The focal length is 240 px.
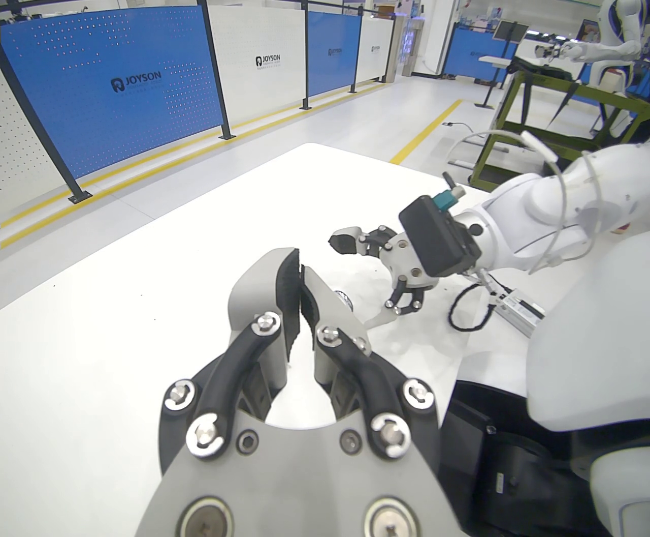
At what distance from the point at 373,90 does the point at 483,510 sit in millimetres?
5153

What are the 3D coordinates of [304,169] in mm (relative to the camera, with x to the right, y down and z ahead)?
(-8, -282, 669)

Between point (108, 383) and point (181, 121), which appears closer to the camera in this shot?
point (108, 383)

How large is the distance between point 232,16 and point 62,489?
10.206 feet

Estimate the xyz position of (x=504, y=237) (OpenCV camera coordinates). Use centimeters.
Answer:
(21.7, -3.7, 25.8)

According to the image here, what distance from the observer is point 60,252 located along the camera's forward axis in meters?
1.300

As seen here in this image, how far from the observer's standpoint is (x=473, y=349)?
101.1 cm

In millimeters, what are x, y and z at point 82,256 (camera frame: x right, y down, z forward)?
(-1247, -84, 1284)

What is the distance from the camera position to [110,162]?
5.785 ft

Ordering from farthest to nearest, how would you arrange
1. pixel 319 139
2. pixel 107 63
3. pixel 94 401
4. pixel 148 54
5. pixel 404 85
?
pixel 404 85, pixel 319 139, pixel 148 54, pixel 107 63, pixel 94 401

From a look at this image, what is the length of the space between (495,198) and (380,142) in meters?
2.659

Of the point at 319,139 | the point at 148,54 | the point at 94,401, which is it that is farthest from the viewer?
the point at 319,139

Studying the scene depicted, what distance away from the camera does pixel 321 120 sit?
288.3 centimetres

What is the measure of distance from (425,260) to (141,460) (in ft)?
1.081

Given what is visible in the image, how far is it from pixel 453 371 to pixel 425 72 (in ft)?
22.441

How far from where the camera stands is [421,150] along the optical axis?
8.100 ft

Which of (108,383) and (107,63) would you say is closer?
(108,383)

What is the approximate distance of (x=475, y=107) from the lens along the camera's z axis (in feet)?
12.415

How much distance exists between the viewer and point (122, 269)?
403 mm

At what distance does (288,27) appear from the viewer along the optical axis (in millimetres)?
2531

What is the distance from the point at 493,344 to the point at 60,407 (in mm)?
1367

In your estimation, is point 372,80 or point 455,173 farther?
point 372,80

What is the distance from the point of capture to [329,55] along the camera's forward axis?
128.07 inches
